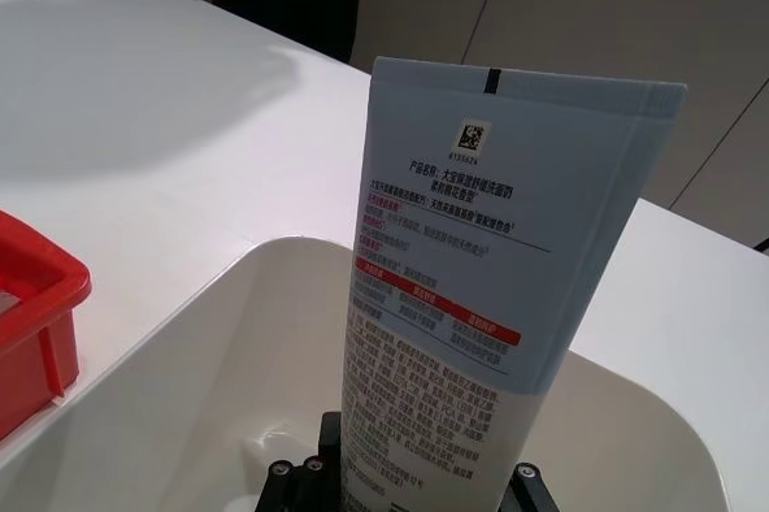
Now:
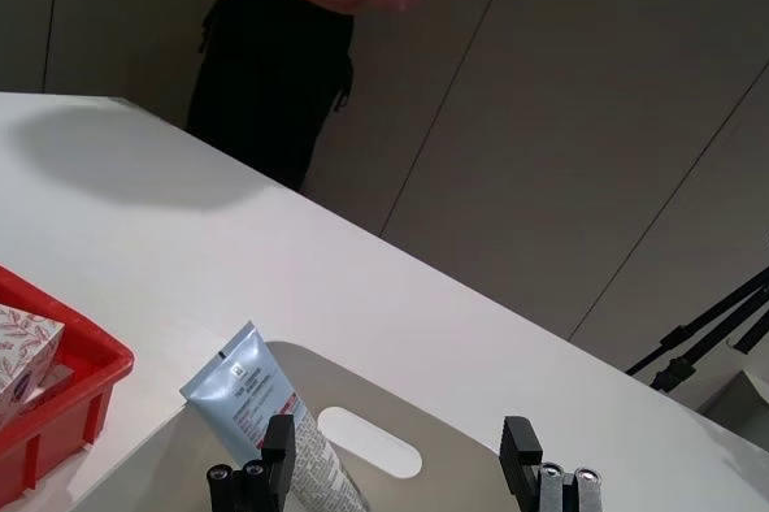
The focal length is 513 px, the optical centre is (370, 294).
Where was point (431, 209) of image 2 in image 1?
hidden
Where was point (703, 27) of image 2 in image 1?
out of view
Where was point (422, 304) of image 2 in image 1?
hidden
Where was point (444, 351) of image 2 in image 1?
hidden
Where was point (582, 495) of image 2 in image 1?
on the gripper
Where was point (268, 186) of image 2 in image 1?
[299, 53]
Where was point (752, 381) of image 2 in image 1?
out of view
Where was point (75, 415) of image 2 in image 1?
[17, 363]
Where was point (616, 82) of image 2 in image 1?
out of view
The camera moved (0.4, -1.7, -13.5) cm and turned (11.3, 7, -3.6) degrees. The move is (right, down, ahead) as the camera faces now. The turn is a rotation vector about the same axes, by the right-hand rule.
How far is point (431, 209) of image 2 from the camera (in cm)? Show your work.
Match in image 1: hidden, so can't triangulate
Estimated depth: about 205.5 cm
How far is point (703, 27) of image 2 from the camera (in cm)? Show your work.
Match in image 1: out of view, so can't triangulate
Estimated depth: about 151.5 cm
